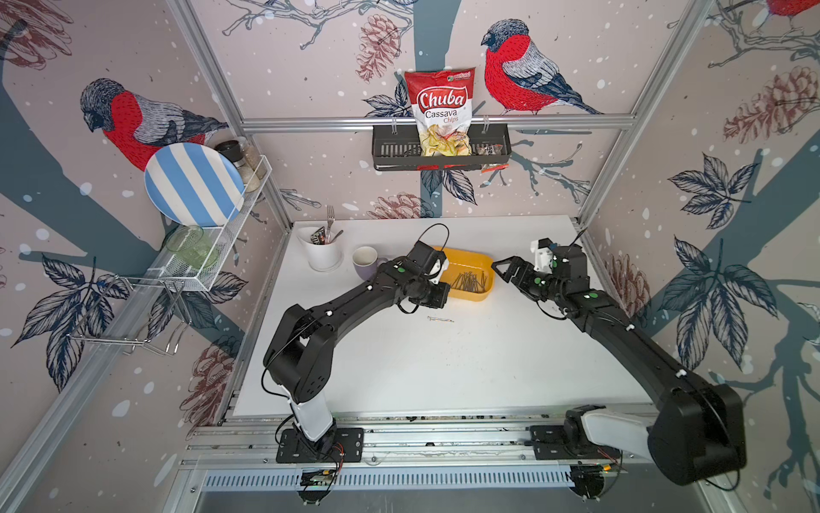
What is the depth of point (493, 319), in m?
0.971
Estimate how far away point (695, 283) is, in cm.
77.5
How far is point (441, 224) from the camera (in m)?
0.743
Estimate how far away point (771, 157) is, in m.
0.599
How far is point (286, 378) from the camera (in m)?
0.472
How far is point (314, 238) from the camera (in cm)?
106.0
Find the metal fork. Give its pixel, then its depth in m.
(329, 210), 1.073 m
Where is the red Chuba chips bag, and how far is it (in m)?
(445, 130), 0.869 m
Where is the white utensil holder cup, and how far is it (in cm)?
(322, 256), 101.9 cm
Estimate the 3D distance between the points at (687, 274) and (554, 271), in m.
0.418
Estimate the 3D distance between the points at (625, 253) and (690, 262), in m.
0.251
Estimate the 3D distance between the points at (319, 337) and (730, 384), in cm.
89.5
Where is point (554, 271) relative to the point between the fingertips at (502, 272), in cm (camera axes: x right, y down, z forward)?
6.6, -1.5, -17.1
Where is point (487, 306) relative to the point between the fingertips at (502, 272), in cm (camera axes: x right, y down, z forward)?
-0.5, 12.5, 16.3
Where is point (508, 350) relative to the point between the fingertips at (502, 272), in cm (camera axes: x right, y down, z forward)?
3.3, 23.1, 6.0
